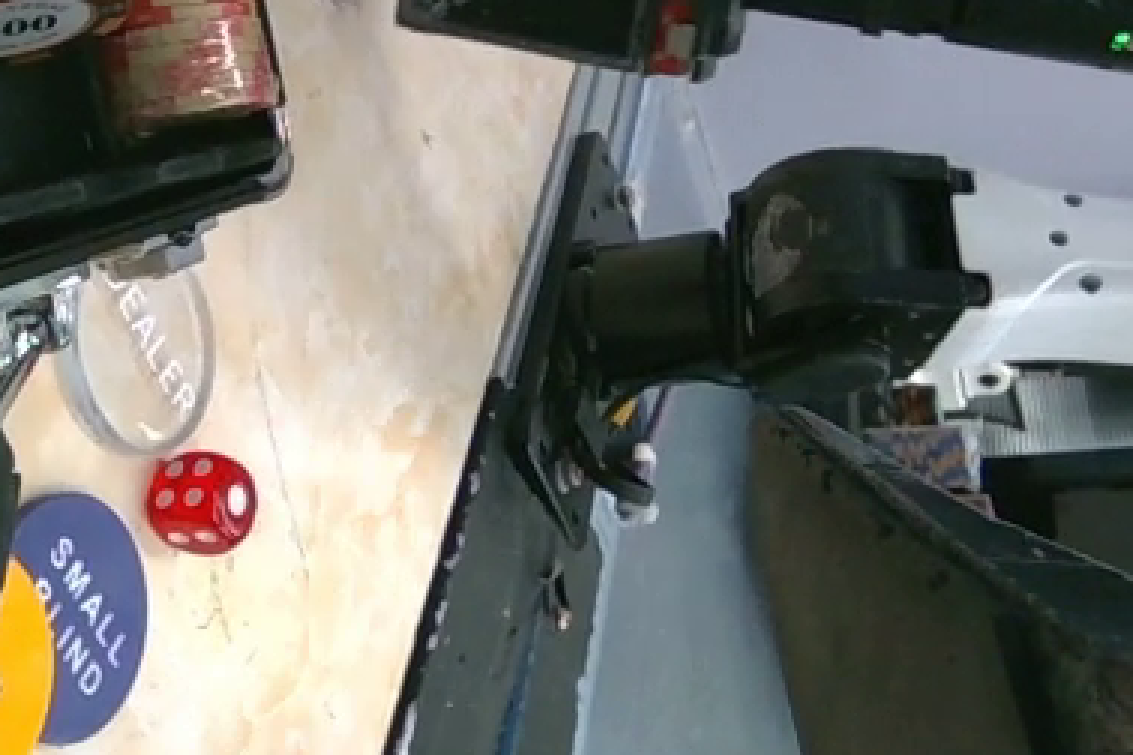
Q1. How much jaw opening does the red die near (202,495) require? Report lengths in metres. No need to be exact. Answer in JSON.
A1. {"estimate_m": 0.02}

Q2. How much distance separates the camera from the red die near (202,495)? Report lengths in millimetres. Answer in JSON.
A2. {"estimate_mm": 280}

